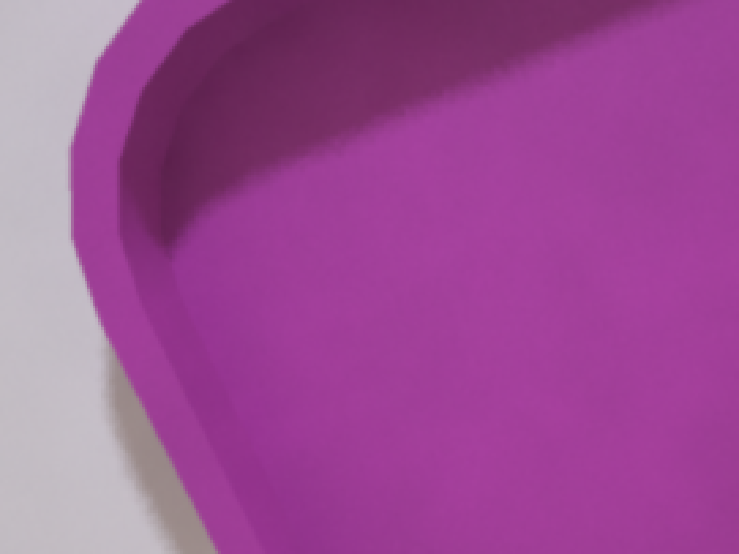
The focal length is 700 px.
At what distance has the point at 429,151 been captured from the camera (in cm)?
11.9

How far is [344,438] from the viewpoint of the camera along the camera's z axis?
0.12 m

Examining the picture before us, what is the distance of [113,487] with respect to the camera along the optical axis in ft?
0.43

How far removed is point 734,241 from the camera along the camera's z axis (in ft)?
0.38

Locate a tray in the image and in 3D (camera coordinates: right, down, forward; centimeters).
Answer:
(639, 304), at (4.7, 0.5, 11.8)

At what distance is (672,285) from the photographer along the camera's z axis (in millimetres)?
117
